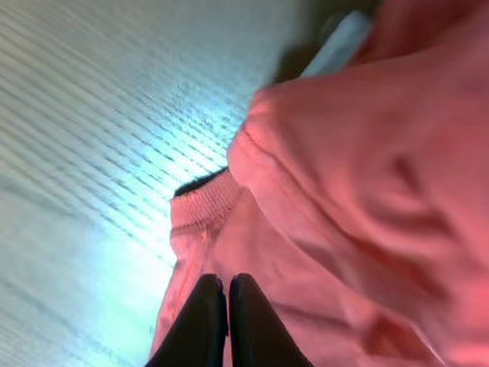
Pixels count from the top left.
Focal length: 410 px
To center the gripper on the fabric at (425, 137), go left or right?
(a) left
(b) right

b

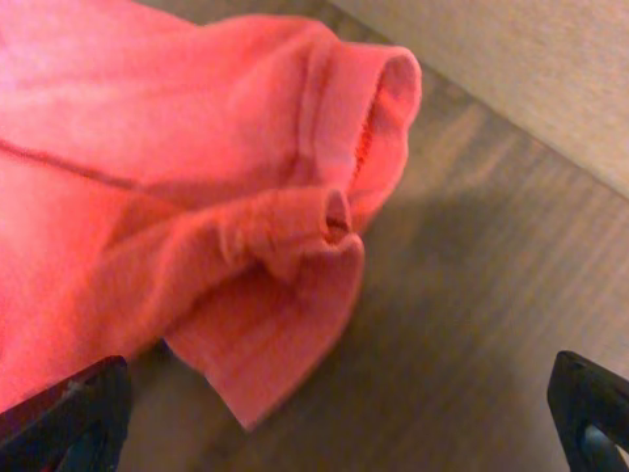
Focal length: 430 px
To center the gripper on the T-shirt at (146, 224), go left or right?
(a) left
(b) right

a

